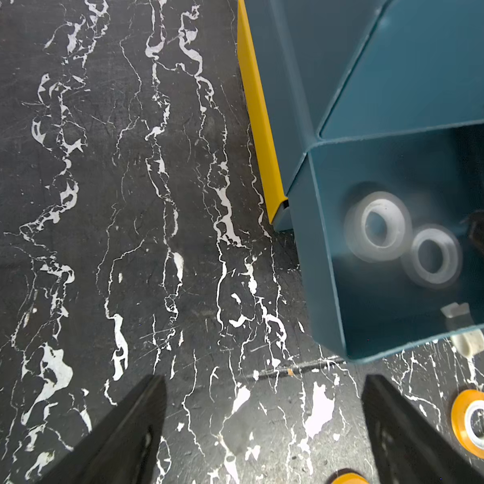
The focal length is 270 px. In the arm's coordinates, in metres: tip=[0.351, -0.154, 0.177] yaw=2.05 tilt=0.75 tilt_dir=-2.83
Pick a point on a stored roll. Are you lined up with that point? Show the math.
Stored roll: at (376, 247)
Where the gripper would land if it went straight down: (240, 343)
Offset right in the image ≈ 0.094 m
Offset up in the image ≈ 0.067 m
Image right, in the arm's axes = (cos(yaw), sin(yaw)) = (cos(2.05), sin(2.05)) = (-0.461, 0.887)
Image up, in the arm's axes = (-sin(yaw), cos(yaw)) = (-0.887, -0.461)
Move = offset right × image right + offset up × image up = 0.094 × (-0.461, 0.887) + 0.067 × (-0.887, -0.461) = (-0.103, 0.052) m
Target = tip + move = (0.351, -0.154) + (-0.103, 0.052) = (0.248, -0.102) m
Distance to move = √((-0.103)² + 0.052²) = 0.115 m
Lined up (within 0.02 m)? 0.115 ≥ 0.02, so no
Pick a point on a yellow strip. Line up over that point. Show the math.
Yellow strip: at (260, 122)
Where the gripper would land if it went straight down: (240, 343)
Offset right in the image ≈ 0.010 m
Offset up in the image ≈ 0.176 m
Image right, in the arm's axes = (cos(yaw), sin(yaw)) = (cos(2.05), sin(2.05)) = (-0.461, 0.887)
Image up, in the arm's axes = (-sin(yaw), cos(yaw)) = (-0.887, -0.461)
Move = offset right × image right + offset up × image up = 0.010 × (-0.461, 0.887) + 0.176 × (-0.887, -0.461) = (-0.161, -0.072) m
Target = tip + move = (0.351, -0.154) + (-0.161, -0.072) = (0.190, -0.226) m
Distance to move = √((-0.161)² + (-0.072)²) = 0.176 m
Lined up to begin with (within 0.02 m)? 0.176 ≥ 0.02, so no
